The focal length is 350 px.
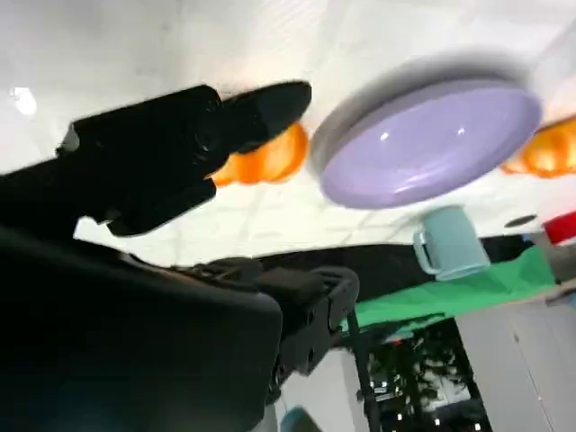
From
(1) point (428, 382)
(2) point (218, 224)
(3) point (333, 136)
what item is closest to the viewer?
(3) point (333, 136)

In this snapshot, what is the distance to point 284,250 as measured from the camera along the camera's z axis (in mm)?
589

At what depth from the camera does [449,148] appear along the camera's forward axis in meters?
0.346

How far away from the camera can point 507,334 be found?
2131mm

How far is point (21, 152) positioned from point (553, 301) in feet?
7.727

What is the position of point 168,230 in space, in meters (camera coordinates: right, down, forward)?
(-0.146, 0.014, 0.432)

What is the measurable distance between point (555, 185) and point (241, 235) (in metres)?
0.464

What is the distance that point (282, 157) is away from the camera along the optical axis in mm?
267

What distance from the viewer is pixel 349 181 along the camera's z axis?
37.1 cm

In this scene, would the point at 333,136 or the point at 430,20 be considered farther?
the point at 333,136

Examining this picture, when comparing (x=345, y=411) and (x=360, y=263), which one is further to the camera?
(x=345, y=411)

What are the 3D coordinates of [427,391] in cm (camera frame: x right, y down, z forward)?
(143.2, 178.2, 360.3)

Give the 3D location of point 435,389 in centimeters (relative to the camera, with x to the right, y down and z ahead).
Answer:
(151.3, 175.1, 359.7)

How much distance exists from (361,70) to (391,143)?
10.4 cm

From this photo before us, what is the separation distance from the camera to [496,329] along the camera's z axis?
7.208 ft

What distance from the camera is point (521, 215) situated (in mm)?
620

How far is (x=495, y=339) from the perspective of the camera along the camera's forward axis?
2.204 m

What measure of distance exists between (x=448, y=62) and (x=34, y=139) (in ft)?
0.967

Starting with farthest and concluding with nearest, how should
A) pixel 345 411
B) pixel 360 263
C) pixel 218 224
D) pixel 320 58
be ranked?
pixel 345 411
pixel 360 263
pixel 218 224
pixel 320 58

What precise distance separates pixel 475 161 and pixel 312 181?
167mm

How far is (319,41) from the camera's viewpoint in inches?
8.29

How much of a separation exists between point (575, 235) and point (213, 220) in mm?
654
